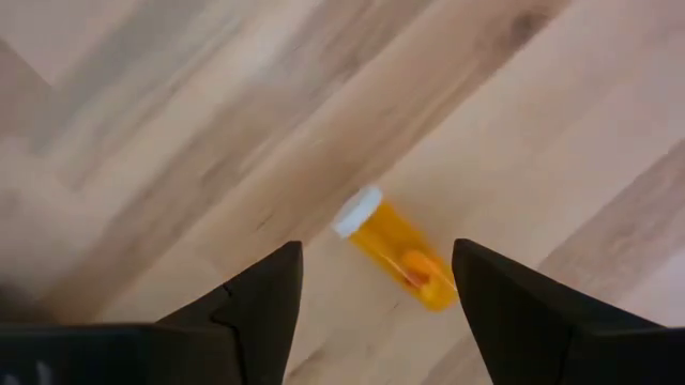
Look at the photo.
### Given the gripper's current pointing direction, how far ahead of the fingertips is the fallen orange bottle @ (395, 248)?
The fallen orange bottle @ (395, 248) is 4.8 centimeters ahead.

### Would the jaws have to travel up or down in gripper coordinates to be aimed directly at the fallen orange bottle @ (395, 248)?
In the tool frame, the vertical direction toward the fallen orange bottle @ (395, 248) is down.

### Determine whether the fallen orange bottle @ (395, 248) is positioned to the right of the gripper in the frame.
yes

